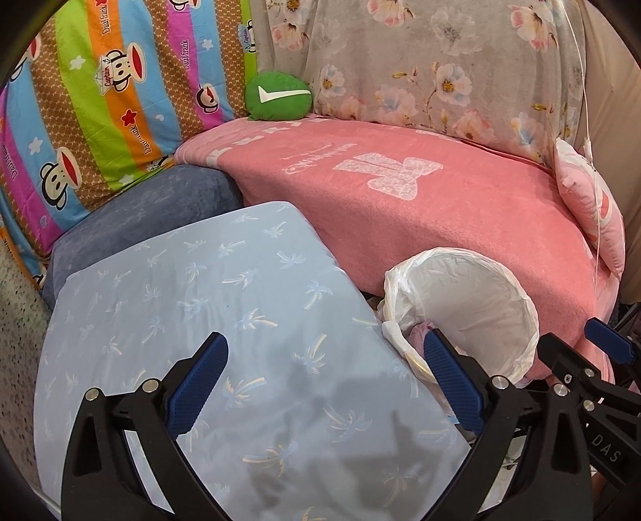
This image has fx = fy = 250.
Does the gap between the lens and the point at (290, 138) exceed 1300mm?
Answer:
no
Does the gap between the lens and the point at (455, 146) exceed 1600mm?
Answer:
no
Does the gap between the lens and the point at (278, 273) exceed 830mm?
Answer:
no
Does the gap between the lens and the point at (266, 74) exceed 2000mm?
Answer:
no
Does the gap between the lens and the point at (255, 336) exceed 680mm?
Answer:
no
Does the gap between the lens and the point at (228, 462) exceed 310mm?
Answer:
no
